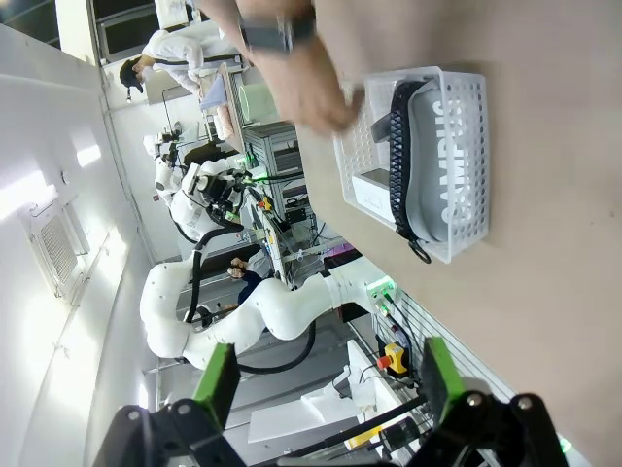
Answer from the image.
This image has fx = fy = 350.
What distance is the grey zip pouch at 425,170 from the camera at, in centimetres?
approx. 38.6 cm
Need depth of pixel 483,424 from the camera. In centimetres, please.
approx. 8.4 cm
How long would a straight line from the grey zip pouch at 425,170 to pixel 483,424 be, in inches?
approx. 13.4 in
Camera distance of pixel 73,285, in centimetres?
approx. 252.6 cm
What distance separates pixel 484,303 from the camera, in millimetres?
approx. 442 mm
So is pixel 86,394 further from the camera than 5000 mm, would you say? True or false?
false
